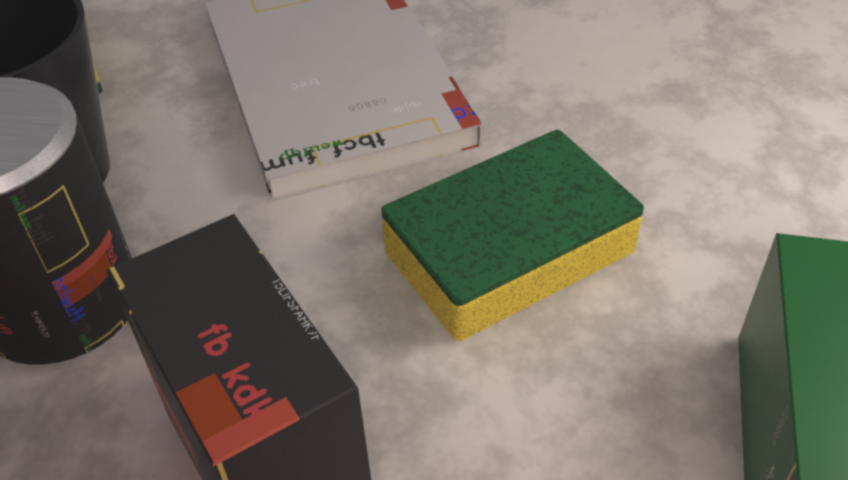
Between the box at <240, 362> and the spot at pixel <371, 448>, the one closer to the camera is the box at <240, 362>.
The spot at pixel <371, 448> and the box at <240, 362> are 10.6 centimetres apart.
The real-world distance between the spot at pixel <474, 149> and the sponge at <509, 232> is approximately 9.9 centimetres.
The camera sees the sponge at <509, 232> at a depth of 42.1 centimetres.
Looking at the spot at pixel <686, 358> and the spot at pixel <474, 149>, the one further back is the spot at pixel <474, 149>.
The spot at pixel <188, 50> sits deeper in the scene than the spot at pixel <551, 192>, by 14.1 centimetres.
